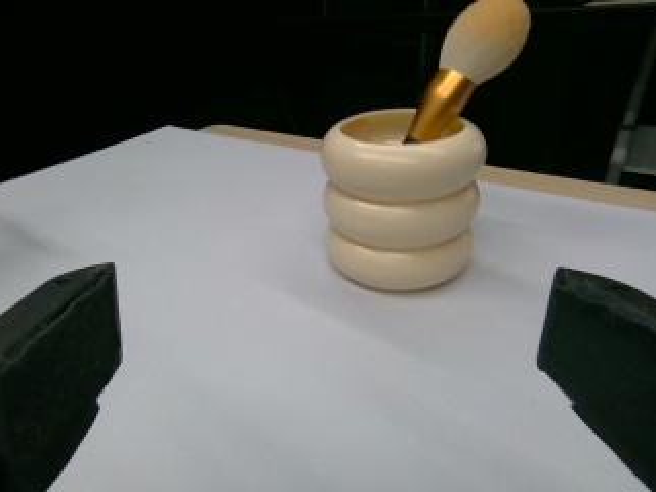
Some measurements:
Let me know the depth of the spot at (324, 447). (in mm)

About 203 millimeters from the camera.

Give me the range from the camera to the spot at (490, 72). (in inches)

That's 11.1 inches.

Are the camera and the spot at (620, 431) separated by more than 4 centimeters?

yes

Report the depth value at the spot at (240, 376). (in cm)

24.3 centimeters.

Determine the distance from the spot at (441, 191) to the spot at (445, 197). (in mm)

Best guess: 9 millimeters.

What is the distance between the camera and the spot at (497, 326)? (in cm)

About 26.8 centimeters.

